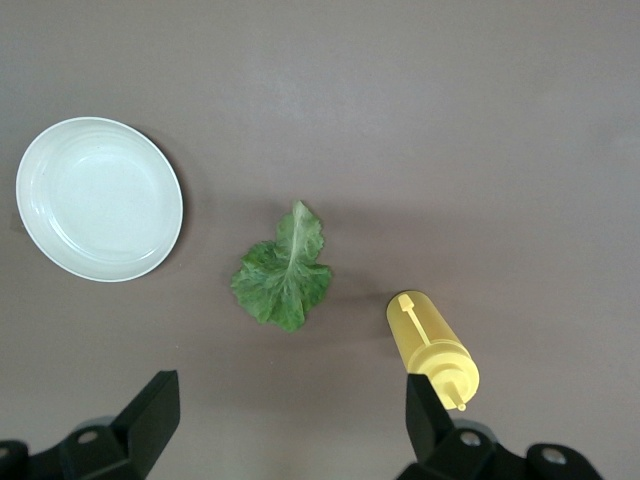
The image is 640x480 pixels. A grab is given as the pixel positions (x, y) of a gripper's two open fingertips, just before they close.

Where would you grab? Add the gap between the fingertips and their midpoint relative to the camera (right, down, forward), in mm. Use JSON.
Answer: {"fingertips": [[427, 391], [467, 335]], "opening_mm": 68, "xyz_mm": [119, 118, 369]}

